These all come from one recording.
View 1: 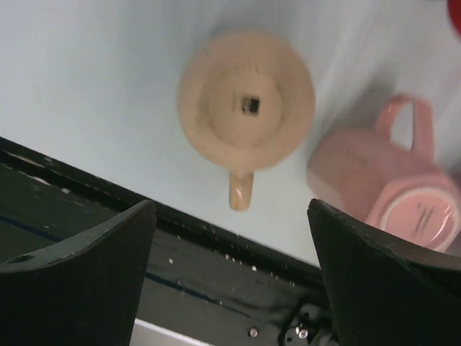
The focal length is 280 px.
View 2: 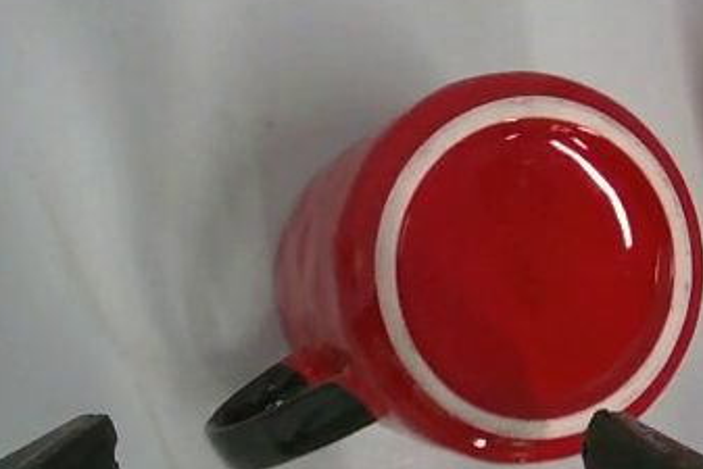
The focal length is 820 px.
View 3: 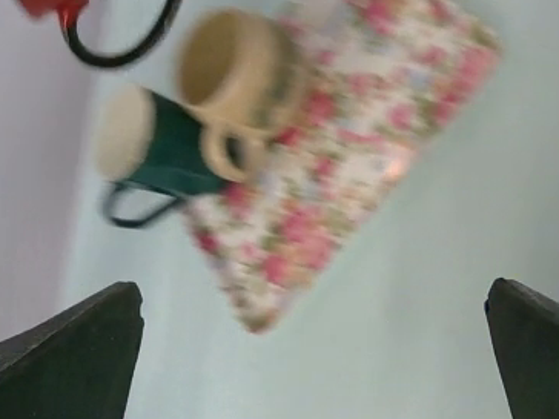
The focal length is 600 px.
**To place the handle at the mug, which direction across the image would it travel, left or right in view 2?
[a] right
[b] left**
a

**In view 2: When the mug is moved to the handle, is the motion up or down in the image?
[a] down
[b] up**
a

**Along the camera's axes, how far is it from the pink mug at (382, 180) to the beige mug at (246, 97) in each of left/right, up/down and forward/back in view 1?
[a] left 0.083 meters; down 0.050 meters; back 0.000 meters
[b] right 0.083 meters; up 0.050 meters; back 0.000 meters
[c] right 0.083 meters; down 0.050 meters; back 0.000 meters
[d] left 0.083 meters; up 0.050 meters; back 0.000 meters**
d

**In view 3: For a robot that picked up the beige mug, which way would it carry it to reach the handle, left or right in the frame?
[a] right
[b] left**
b

